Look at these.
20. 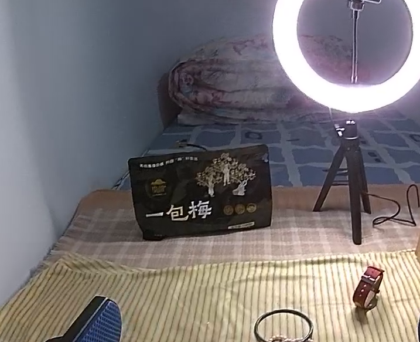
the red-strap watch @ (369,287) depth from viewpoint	0.394 metres
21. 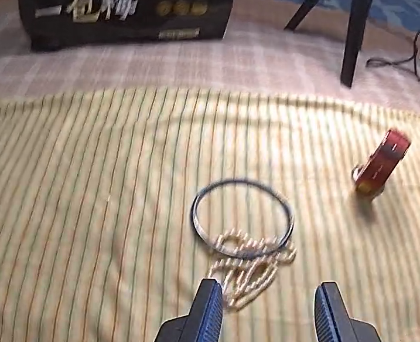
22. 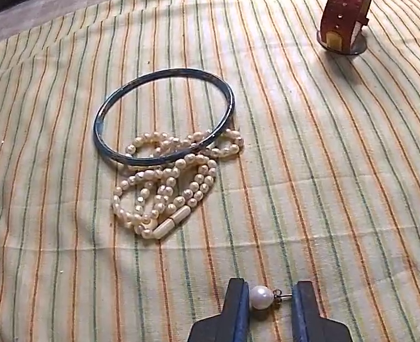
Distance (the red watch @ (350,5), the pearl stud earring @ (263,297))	0.147 metres
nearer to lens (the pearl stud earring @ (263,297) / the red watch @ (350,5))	the pearl stud earring
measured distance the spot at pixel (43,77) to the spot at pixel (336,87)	0.176 metres
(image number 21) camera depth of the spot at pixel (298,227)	0.248 metres
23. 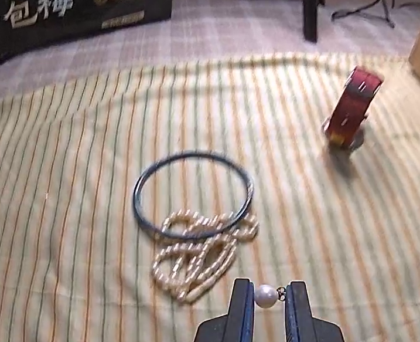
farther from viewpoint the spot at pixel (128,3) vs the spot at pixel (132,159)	the spot at pixel (128,3)
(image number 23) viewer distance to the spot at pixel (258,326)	0.163 metres
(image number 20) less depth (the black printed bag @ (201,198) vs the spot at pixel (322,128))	the black printed bag @ (201,198)
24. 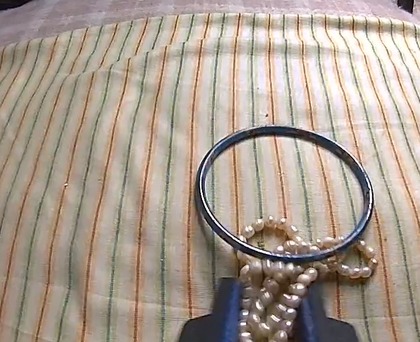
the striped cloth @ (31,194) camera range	0.142 metres
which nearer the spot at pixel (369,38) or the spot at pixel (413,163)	the spot at pixel (413,163)
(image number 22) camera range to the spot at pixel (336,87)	0.177 metres
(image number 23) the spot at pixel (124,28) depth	0.365 metres
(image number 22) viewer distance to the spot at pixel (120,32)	0.227 metres
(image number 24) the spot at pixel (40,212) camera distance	0.137 metres
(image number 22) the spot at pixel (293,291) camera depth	0.111 metres
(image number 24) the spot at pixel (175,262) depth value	0.124 metres
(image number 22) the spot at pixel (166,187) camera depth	0.148 metres
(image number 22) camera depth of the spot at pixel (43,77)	0.209 metres
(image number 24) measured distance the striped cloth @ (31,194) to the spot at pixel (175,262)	0.071 metres
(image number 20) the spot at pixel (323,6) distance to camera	1.537 metres
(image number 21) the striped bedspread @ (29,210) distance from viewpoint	0.232 metres
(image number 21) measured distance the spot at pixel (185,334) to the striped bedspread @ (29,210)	0.186 metres
